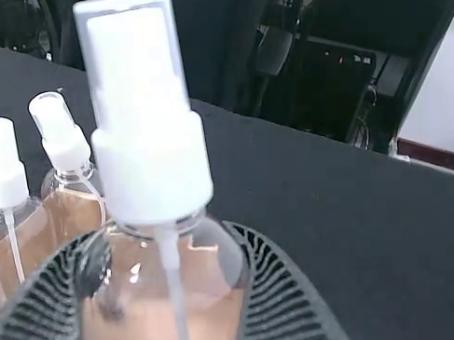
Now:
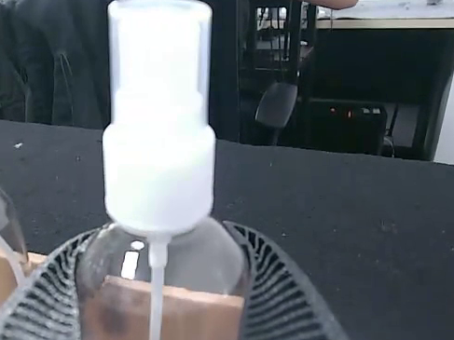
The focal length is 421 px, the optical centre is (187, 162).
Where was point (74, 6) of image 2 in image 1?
out of view
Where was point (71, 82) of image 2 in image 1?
hidden
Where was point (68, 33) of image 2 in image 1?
out of view
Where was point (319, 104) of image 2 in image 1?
[316, 47]
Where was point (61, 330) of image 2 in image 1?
on the gripper
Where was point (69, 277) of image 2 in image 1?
on the gripper
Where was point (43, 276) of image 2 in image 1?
on the gripper
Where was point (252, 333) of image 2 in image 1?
on the gripper
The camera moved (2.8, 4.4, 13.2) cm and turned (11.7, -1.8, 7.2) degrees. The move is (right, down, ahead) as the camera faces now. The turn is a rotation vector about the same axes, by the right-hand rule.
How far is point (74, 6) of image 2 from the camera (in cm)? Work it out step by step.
In image 1: out of view, so can't triangulate
Depth ≈ 53.0 cm
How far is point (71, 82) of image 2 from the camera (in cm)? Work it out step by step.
In image 1: hidden, so can't triangulate
Depth ≈ 56.4 cm
